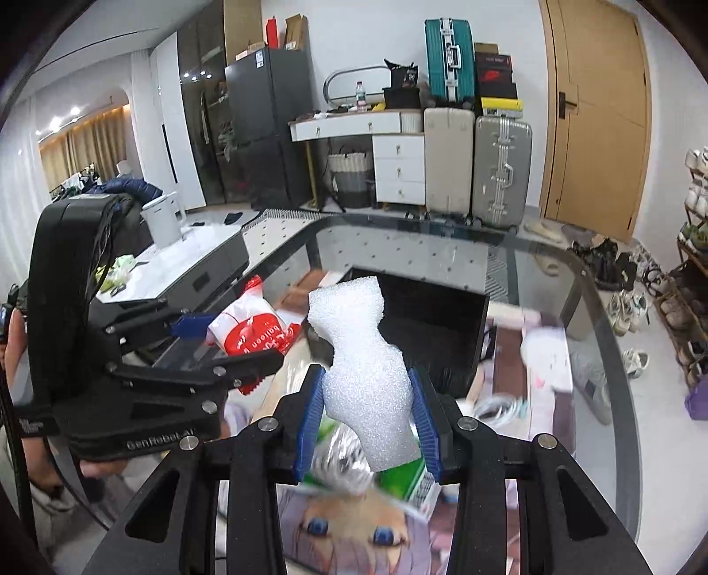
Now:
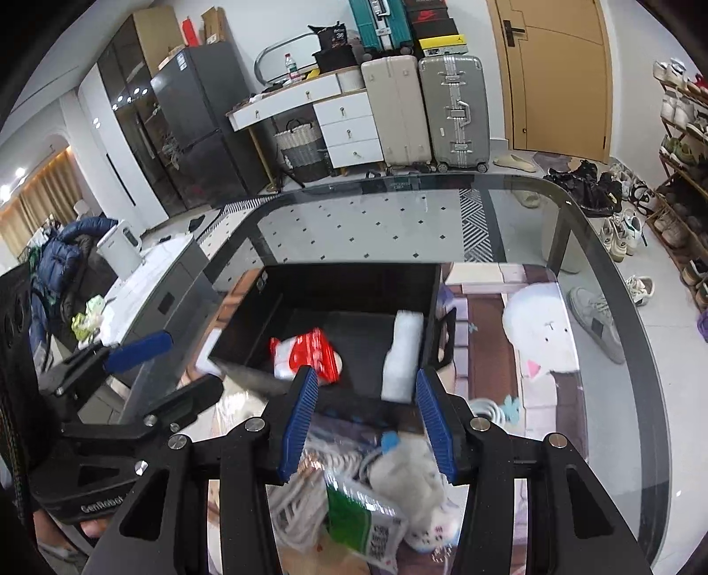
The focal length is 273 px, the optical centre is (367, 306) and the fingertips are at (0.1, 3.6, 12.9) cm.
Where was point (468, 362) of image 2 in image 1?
[494, 369]
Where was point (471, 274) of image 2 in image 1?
[500, 312]
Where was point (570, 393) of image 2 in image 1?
[564, 408]
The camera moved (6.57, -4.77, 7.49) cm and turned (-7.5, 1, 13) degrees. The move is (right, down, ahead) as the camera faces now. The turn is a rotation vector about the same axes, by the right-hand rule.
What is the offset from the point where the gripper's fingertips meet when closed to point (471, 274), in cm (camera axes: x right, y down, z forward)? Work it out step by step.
In image 1: (500, 312)
Lens distortion: too large to triangulate
Depth ≈ 29.4 cm
Right of the camera ≈ 11.9 cm
Down from the camera ≈ -3.6 cm
Offset = (right, down, depth) − fingertips = (11.9, -3.6, 29.4) − (0.1, 3.6, 12.9) = (11.8, -7.2, 16.5) cm
Would closing now pinch that exact spot? no
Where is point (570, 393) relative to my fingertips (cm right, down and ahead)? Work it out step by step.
In image 1: (564, 408)
Lens distortion: too large to triangulate
Depth ≈ 17.9 cm
Right of the camera ≈ 17.7 cm
Down from the camera ≈ 7.6 cm
Offset = (right, down, depth) − fingertips = (17.7, 7.6, 17.9) − (0.1, 3.6, 12.9) = (17.6, 4.0, 5.0) cm
Would closing now pinch that exact spot? no
